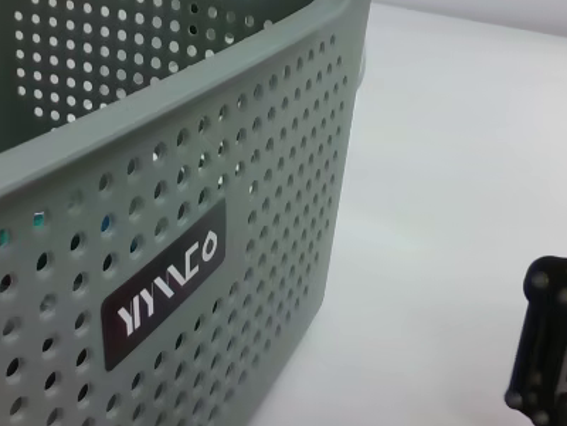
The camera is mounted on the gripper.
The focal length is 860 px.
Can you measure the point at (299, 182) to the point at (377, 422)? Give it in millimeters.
104 millimetres

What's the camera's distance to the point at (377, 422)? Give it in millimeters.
340 millimetres

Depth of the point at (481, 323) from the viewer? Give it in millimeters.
406 millimetres

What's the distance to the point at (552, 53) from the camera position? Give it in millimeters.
795 millimetres

